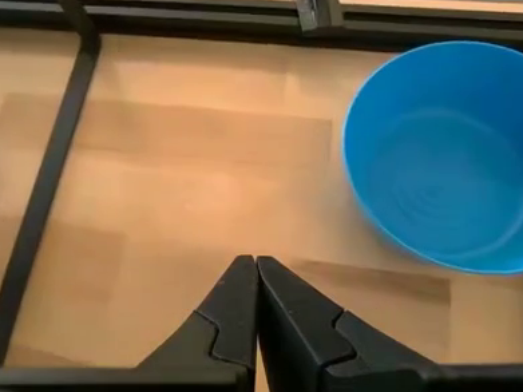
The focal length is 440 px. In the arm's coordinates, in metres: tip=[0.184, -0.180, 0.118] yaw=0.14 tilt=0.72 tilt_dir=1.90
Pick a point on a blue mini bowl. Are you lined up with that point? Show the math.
Blue mini bowl: pixel (479, 154)
Going straight down, the gripper lands at: (282, 326)
Offset right in the image ≈ 0.117 m
Offset up in the image ≈ 0.096 m
Image right, in the arm's axes = (cos(yaw), sin(yaw)) = (cos(0.14), sin(0.14)) = (0.990, 0.140)
Image up, in the arm's axes = (-sin(yaw), cos(yaw)) = (-0.140, 0.990)
Move = offset right * image right + offset up * image up = 0.117 * (0.990, 0.140) + 0.096 * (-0.140, 0.990) = (0.102, 0.111) m
Goal = tip + move = (0.184, -0.180) + (0.102, 0.111) = (0.286, -0.069) m
Distance to move = sqrt(0.102^2 + 0.111^2) = 0.151 m
Lined up (within 0.02 m)? 0.151 >= 0.02, so no
